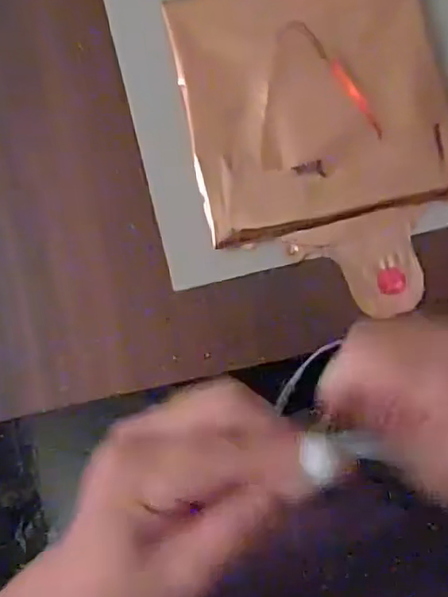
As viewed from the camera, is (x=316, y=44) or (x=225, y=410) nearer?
(x=225, y=410)

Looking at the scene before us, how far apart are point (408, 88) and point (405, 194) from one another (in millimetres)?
55

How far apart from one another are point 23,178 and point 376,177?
188 mm

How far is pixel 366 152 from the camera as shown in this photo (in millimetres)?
324

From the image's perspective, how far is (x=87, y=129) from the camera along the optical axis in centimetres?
34.1

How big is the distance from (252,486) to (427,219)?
19.1cm

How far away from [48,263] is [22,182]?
0.045 m

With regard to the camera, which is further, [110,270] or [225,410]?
[110,270]

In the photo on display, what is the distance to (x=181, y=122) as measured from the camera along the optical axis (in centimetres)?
32.8

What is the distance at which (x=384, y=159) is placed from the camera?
12.75 inches

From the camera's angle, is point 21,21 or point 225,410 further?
point 21,21

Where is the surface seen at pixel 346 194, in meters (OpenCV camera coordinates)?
(0.066, -0.052, 0.322)

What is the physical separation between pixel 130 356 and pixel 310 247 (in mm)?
113

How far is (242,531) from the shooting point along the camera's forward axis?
0.649 feet

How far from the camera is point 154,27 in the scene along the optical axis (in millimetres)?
338

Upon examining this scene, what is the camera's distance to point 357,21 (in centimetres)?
33.2

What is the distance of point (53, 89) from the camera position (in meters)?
0.343

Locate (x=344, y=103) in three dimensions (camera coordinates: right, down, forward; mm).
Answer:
(64, -98, 326)

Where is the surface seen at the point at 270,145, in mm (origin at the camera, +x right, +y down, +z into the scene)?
(25, -75, 322)

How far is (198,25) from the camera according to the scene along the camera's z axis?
33.4cm

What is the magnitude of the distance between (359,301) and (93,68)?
18.9 centimetres
